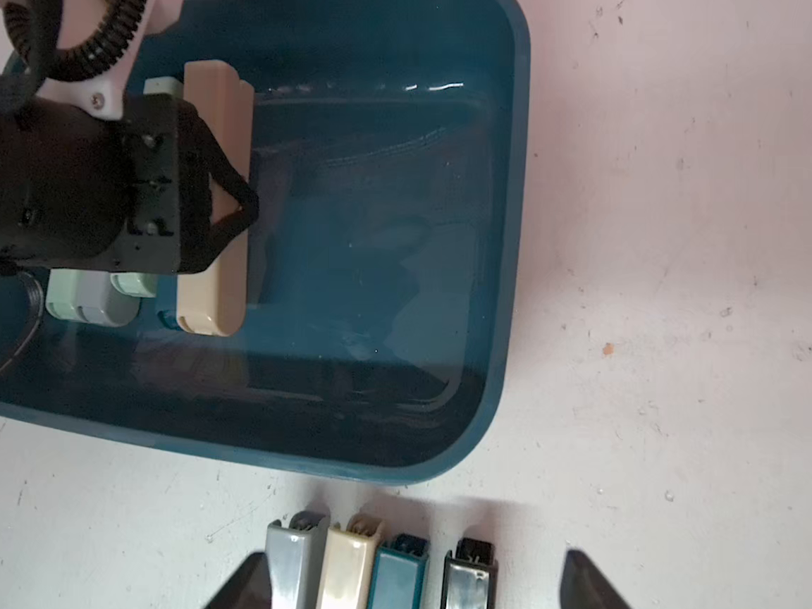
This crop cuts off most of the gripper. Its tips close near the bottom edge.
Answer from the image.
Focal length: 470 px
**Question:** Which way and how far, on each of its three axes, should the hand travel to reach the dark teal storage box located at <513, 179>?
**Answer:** Right: 0.041 m, up: 0.039 m, forward: 0.161 m

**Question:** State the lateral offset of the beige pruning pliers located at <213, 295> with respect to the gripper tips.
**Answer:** Left: 0.121 m

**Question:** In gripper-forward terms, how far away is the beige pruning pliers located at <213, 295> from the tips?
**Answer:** Approx. 0.182 m

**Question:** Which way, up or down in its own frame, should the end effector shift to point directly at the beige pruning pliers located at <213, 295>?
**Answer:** Down

